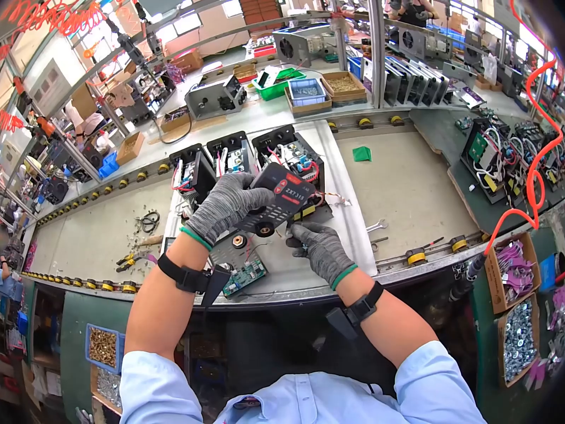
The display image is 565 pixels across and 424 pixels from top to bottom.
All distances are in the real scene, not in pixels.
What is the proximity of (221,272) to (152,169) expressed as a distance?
82.8 cm

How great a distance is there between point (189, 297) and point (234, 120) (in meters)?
0.807

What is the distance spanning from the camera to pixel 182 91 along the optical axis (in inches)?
54.56

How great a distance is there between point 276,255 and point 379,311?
28.2 centimetres

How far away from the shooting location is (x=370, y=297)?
1.058 feet

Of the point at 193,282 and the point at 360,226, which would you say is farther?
the point at 360,226

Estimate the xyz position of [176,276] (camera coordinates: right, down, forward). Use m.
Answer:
(-0.150, 0.093, 0.274)

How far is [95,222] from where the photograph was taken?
0.870 meters

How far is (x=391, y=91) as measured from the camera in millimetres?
731

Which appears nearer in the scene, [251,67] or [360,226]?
[360,226]

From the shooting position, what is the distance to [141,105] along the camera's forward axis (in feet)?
3.600

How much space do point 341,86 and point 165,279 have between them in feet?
3.120

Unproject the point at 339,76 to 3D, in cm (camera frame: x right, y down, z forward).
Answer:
(27.2, -62.2, 83.6)

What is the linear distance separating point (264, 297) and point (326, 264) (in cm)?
17.2

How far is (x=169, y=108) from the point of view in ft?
4.489

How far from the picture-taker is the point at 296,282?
1.550ft

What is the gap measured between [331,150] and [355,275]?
0.444 meters

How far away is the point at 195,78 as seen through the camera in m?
1.481

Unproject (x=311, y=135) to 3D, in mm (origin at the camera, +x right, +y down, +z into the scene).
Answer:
(105, -269, 725)

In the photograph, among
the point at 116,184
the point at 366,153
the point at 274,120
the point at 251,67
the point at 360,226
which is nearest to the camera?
the point at 360,226

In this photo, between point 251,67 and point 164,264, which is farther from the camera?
point 251,67

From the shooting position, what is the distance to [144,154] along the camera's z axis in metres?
0.919

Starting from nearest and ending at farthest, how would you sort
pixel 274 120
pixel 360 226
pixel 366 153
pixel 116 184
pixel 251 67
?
pixel 360 226, pixel 366 153, pixel 274 120, pixel 116 184, pixel 251 67
